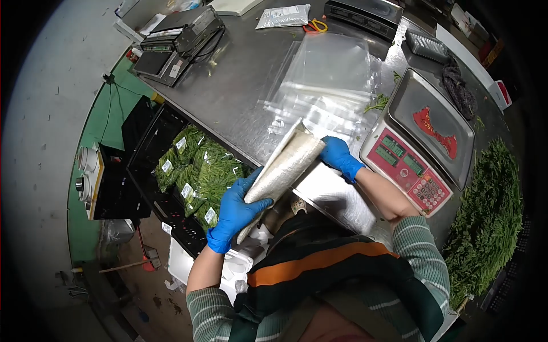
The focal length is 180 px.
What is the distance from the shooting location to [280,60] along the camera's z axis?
541 millimetres

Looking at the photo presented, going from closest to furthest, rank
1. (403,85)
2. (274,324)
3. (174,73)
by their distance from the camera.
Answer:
(274,324)
(403,85)
(174,73)

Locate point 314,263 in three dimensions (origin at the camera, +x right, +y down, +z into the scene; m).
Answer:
(0.067, 0.131, 0.226)

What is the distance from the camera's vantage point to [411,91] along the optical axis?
33.0 centimetres

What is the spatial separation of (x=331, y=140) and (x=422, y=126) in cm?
27.0

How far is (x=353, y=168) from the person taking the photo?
1.189ft

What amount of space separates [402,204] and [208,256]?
1.339ft

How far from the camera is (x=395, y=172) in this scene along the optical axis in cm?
38.5

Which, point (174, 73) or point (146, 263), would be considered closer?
point (174, 73)

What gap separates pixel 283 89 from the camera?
514mm

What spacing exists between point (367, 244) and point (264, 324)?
18.4 centimetres

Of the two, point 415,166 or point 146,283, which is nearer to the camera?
point 415,166

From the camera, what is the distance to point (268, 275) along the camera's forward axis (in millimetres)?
240

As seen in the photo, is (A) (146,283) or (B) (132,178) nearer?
(B) (132,178)

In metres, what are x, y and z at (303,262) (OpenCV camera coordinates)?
(0.053, 0.136, 0.240)

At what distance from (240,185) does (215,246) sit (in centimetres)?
12.9

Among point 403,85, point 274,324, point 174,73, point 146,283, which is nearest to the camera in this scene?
point 274,324

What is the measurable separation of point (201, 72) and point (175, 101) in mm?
176

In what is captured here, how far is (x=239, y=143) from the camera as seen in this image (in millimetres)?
540

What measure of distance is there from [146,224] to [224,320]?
209.1cm

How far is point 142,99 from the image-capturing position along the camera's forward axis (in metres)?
1.162

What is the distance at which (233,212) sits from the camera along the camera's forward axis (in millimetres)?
316

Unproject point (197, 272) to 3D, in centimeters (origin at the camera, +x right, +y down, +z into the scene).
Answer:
(-14.6, 20.3, 29.9)
